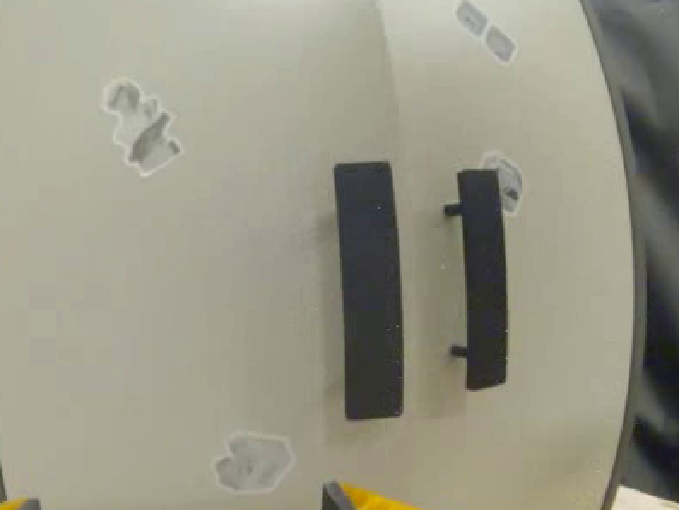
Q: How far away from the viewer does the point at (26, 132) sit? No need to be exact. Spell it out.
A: Twenty-seven centimetres.
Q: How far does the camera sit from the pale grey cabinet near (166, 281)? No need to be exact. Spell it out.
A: Twenty-nine centimetres.
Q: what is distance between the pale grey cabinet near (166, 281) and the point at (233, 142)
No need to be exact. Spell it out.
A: Ten centimetres.
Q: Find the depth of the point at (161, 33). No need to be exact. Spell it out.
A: Thirty-one centimetres.
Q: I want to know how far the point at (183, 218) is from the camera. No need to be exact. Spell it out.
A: Thirty centimetres.
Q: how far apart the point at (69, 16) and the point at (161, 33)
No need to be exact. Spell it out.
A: Six centimetres.
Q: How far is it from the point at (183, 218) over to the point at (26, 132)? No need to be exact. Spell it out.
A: Eleven centimetres.
